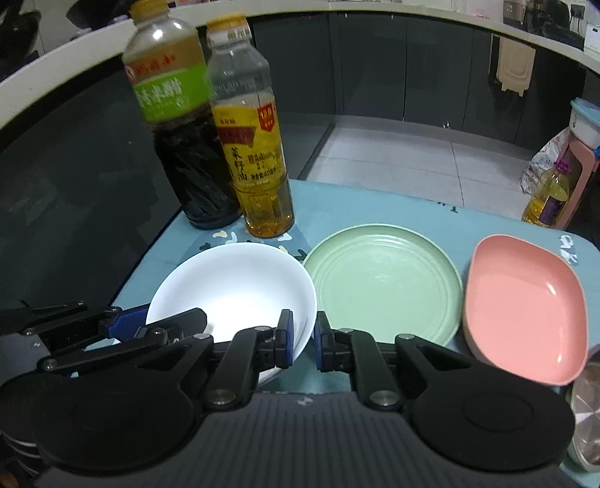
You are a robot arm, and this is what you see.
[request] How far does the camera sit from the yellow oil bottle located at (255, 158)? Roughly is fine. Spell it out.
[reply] Nine inches
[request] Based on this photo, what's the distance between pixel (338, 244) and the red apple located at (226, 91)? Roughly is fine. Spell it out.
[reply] Not in this picture
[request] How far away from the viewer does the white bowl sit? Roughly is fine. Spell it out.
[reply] Seven inches
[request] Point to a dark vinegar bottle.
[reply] (188, 150)
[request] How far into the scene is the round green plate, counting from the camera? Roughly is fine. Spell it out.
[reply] Ten inches
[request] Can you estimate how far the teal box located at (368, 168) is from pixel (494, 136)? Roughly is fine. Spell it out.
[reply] No teal box in this image
